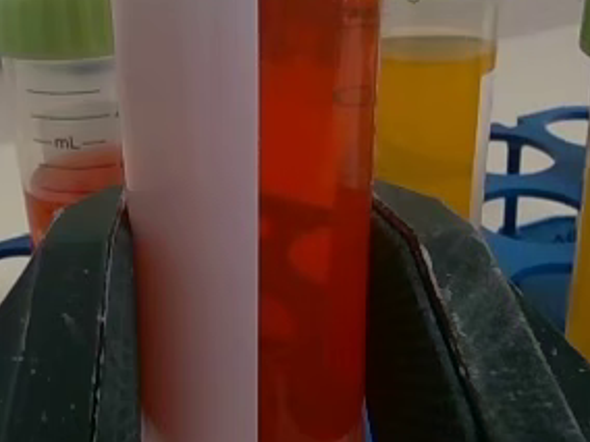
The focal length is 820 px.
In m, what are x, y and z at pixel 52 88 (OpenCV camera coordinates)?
(-0.040, -0.022, 0.133)

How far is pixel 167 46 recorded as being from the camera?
7.0 cm

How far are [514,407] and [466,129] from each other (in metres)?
0.12

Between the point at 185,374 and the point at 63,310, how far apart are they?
0.059 feet

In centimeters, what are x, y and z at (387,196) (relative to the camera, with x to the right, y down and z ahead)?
(0.9, -0.3, 8.7)

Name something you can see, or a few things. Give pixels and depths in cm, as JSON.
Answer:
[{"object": "red test tube", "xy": [254, 260], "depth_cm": 7.6}]

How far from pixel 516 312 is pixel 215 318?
26 millimetres

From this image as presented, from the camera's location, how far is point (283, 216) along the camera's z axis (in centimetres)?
7.5

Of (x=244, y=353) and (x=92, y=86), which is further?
(x=92, y=86)

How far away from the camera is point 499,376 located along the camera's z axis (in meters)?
0.07

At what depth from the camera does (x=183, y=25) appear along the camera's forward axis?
6.9 cm

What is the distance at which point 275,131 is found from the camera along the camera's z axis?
72 millimetres

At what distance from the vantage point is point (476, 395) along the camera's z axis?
0.07 meters

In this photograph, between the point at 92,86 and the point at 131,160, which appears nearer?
the point at 131,160

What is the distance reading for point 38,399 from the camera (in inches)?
2.38

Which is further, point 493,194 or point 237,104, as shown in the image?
point 493,194

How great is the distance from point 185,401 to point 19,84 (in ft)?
0.25

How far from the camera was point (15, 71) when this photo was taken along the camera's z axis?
5.28 inches
